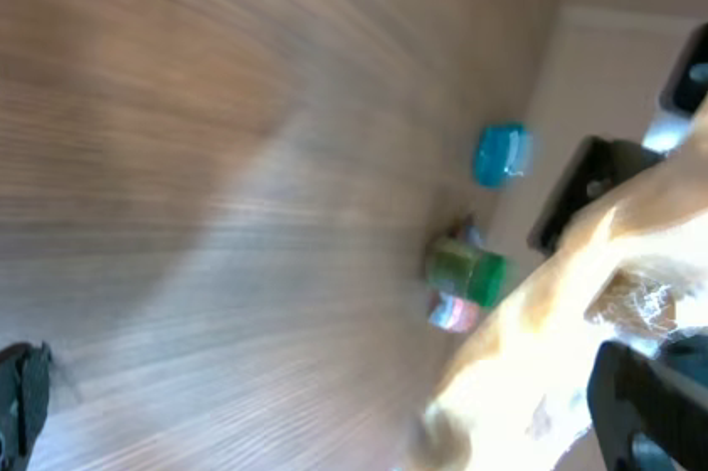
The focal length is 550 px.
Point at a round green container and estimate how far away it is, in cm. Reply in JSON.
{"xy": [464, 269], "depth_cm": 59.4}
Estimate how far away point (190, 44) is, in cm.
25.1
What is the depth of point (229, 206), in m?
0.305
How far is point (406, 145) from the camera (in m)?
0.481
